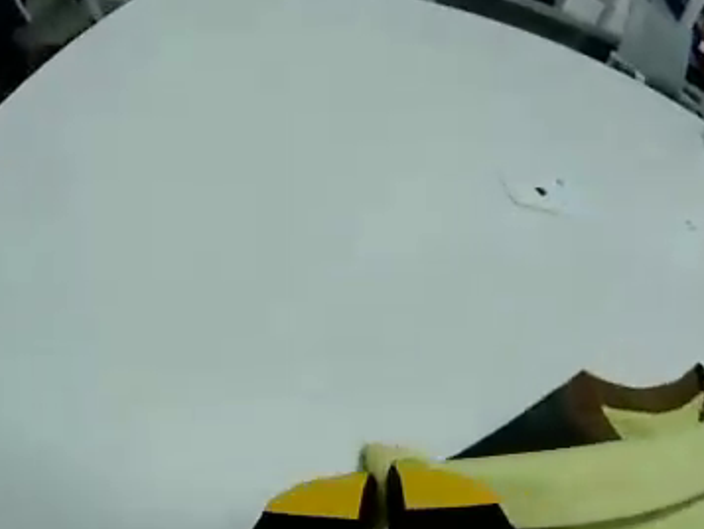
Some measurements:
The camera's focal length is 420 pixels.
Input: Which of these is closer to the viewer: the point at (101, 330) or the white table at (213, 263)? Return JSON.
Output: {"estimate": "point at (101, 330)"}
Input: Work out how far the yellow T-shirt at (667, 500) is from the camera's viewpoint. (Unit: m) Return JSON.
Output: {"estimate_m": 0.130}
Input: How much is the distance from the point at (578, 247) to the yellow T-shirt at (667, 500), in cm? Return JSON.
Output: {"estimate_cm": 18.1}
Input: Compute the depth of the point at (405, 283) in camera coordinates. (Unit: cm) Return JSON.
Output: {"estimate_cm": 21.2}
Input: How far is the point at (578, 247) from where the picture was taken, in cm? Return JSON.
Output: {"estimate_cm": 26.4}
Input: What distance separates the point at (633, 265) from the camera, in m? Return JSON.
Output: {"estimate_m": 0.268}
